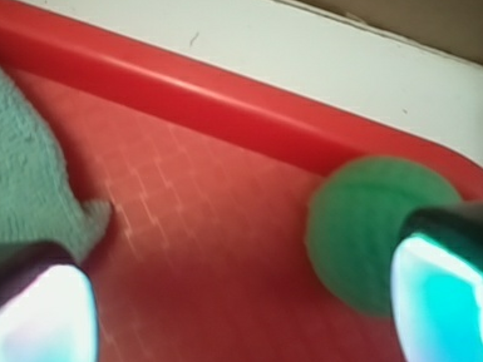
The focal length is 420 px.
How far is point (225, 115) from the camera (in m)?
0.122
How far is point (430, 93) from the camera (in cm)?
14.9
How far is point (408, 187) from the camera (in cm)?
9.3
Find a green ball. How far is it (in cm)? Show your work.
Pixel: (360, 209)
Endpoints: (330, 290), (408, 162)
Size in pixels = sqrt((408 - 330)^2 + (290 - 162)^2) = 150 px
Real size: about 3.6 cm
Distance from the camera = focal length * real size / size in pixels = 420 * 3.6 / 150 = 10.1 cm
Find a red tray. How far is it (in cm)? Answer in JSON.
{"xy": [221, 323], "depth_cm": 11.6}
